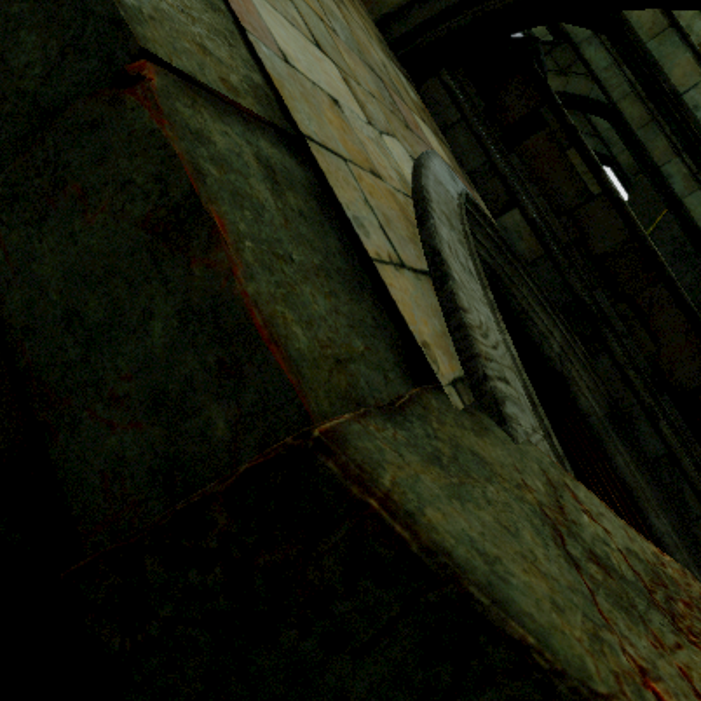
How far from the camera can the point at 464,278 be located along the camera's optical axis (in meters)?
1.96

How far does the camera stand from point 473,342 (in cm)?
160

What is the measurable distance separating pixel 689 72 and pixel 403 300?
8628mm

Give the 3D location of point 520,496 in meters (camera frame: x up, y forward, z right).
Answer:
(-0.30, 1.16, 0.36)

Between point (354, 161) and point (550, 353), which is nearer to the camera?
point (354, 161)

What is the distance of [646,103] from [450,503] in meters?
13.4

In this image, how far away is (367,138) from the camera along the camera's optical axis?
7.09 feet

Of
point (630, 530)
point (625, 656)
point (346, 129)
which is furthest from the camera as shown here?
point (346, 129)

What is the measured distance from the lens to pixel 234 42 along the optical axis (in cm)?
165

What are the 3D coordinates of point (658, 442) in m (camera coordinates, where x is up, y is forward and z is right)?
(-0.75, 4.34, 2.55)

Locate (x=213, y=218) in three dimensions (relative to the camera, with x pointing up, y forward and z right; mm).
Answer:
(244, 1050, -241)

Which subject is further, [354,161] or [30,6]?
[354,161]

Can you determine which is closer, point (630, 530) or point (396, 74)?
point (630, 530)

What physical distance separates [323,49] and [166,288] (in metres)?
1.76

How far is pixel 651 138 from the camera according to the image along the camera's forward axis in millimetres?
11270

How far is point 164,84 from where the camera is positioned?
1.16 meters

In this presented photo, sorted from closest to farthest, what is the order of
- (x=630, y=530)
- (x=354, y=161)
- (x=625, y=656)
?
(x=625, y=656), (x=630, y=530), (x=354, y=161)

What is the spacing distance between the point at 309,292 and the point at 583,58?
44.8 feet

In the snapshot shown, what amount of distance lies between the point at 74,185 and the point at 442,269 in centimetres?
107

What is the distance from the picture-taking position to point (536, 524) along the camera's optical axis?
3.56 feet

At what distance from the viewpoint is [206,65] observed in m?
1.38

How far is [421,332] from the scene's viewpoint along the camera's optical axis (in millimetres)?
1456

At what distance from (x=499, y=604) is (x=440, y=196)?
6.67ft
